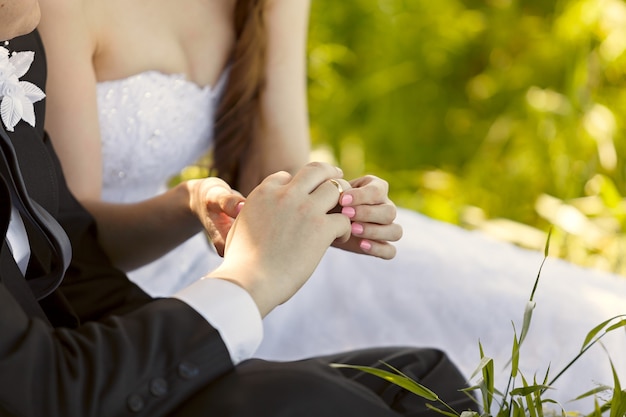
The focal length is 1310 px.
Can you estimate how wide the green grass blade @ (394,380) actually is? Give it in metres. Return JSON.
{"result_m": 0.01}

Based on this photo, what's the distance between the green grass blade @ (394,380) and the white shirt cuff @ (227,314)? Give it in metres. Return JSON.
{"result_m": 0.17}

